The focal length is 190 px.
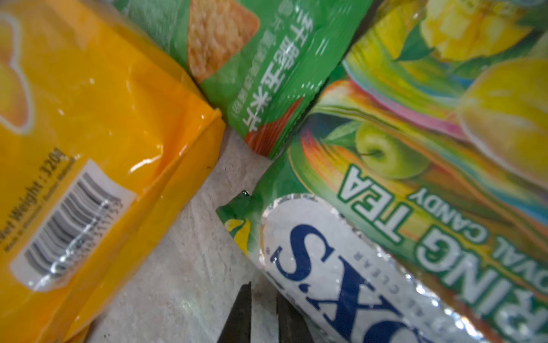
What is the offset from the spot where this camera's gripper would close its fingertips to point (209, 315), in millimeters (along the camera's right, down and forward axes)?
(-30, 18, 14)

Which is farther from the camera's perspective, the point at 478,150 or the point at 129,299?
the point at 129,299

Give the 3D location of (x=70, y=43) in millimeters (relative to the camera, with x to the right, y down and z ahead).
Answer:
(-61, -42, 60)

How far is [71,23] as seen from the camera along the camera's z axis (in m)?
0.060

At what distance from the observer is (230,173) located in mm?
110

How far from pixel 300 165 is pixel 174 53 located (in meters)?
0.090

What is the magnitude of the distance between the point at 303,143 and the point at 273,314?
81 mm

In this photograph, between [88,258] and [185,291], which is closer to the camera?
[88,258]

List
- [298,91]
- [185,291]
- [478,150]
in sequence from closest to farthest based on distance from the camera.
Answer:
[478,150], [298,91], [185,291]

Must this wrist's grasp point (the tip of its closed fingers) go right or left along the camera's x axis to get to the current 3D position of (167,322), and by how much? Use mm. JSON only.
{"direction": "left", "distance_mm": 57}

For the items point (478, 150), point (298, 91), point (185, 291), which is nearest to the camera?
point (478, 150)

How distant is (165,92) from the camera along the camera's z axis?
67mm

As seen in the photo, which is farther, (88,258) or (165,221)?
(165,221)

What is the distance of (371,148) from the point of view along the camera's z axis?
0.061 m

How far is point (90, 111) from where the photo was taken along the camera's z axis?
0.210ft

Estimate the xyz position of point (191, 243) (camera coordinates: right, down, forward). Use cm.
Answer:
(-4.3, 3.3, 11.5)

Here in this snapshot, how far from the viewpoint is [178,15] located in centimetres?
9.6

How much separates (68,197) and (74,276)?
0.095 ft

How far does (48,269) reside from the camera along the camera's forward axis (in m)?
0.072

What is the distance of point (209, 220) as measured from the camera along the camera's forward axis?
11.2cm

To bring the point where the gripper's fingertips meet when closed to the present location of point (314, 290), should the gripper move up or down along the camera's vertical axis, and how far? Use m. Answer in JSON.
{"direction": "up", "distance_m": 0.020}

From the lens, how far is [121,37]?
0.193ft

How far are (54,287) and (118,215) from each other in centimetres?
3.5

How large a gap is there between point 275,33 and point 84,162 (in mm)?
86

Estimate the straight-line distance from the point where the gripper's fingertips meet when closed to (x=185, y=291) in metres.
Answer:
0.050

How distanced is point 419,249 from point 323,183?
3.1 cm

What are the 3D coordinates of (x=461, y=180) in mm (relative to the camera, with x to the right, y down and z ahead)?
(57, -1, 55)
